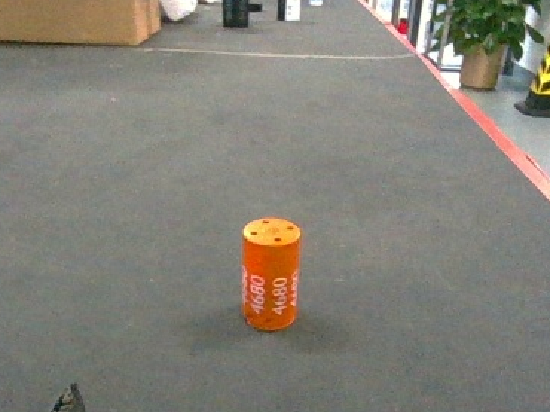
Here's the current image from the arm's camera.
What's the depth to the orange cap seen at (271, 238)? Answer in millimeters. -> 459 mm
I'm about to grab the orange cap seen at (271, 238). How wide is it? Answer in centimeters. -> 4.4 cm
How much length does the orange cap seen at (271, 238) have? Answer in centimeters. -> 9.1 cm
